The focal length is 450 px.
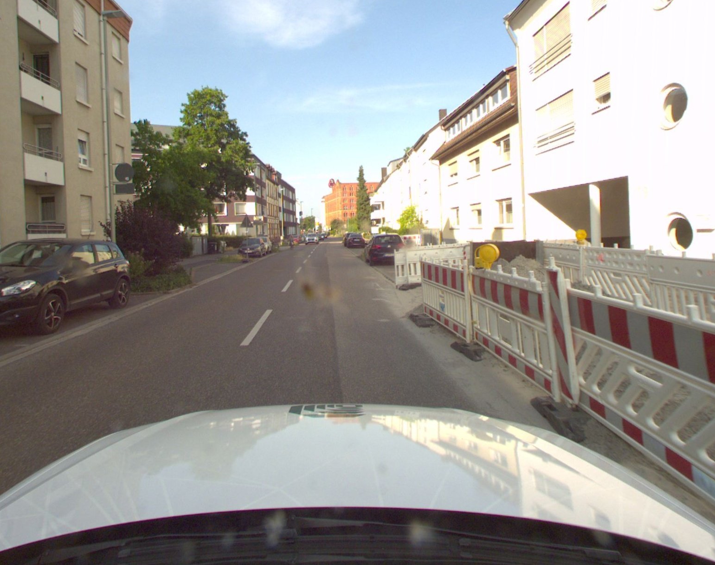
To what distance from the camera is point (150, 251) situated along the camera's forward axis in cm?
1352

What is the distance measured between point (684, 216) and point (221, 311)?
406 inches

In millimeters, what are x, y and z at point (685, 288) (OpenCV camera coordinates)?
(3758, 44, 5600)

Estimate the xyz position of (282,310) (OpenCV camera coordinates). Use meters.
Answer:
(-1.58, 0.54, 9.19)

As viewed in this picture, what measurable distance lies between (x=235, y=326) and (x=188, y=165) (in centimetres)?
2968

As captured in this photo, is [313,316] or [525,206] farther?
[525,206]

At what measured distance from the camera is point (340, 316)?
845cm

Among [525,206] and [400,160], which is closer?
[525,206]

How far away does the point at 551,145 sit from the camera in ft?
51.6

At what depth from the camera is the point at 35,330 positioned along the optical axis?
716cm

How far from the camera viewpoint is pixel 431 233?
38225 mm

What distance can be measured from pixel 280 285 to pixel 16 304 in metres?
7.52

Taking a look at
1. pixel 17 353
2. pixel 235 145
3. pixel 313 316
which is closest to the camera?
pixel 17 353

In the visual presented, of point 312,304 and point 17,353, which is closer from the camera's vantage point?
point 17,353

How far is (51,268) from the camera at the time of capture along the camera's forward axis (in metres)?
7.53

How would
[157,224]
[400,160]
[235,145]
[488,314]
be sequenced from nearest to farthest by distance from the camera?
[488,314] → [157,224] → [235,145] → [400,160]

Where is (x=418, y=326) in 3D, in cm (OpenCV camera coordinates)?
(95, 68, 755)

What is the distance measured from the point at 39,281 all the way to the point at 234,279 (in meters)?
9.68

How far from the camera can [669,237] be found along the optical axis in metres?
11.0

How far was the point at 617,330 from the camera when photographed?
3133 mm

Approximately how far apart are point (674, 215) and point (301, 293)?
882 centimetres

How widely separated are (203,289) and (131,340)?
6781 mm

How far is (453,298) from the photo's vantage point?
21.6 ft
